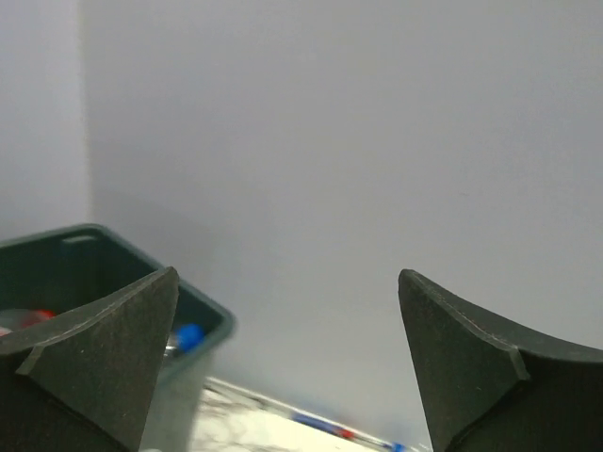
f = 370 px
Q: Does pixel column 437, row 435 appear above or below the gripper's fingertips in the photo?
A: Pixel column 437, row 435 appears below the gripper's fingertips in the photo.
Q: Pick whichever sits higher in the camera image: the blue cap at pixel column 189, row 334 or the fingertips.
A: In the camera image, the fingertips appear higher than the blue cap at pixel column 189, row 334.
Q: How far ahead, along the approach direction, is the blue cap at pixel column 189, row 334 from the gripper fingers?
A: Along the tool axis, the blue cap at pixel column 189, row 334 sits beyond the tool tip by 8.3 centimeters.
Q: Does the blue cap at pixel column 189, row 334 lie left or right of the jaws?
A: For alignment with the blue cap at pixel column 189, row 334, the direction of travel is left.
